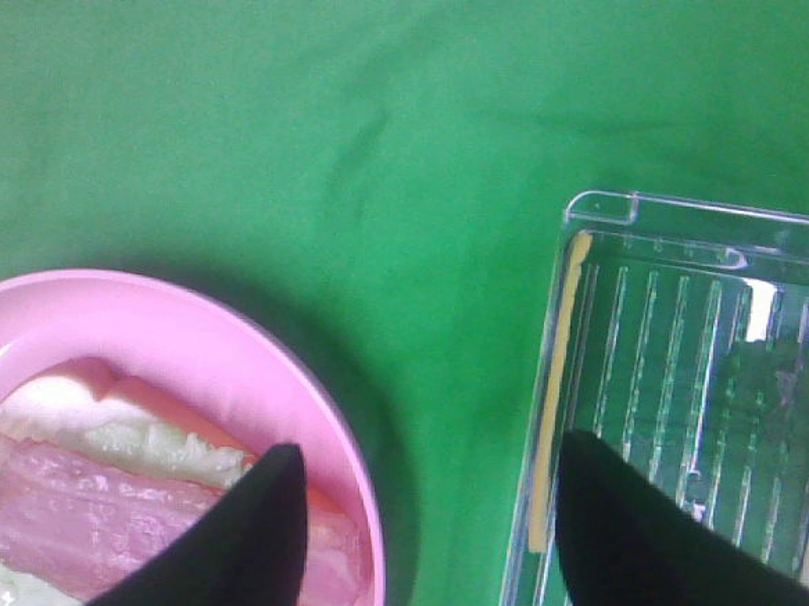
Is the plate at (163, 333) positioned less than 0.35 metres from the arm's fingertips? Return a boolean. true
